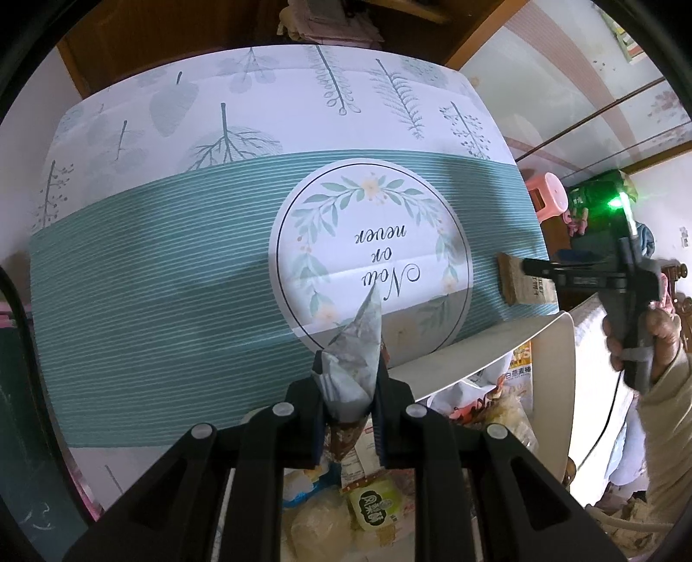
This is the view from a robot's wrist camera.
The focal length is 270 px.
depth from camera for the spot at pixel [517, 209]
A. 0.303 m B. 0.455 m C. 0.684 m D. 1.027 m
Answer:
A.
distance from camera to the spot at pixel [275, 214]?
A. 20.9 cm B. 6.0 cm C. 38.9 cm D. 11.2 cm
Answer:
A.
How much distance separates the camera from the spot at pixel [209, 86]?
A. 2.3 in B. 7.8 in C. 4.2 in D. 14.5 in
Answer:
B.
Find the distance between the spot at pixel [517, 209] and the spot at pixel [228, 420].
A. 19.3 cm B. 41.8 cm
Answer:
B.
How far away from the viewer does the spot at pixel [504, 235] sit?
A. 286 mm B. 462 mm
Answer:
A.
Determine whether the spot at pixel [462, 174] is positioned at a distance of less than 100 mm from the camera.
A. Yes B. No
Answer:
B.
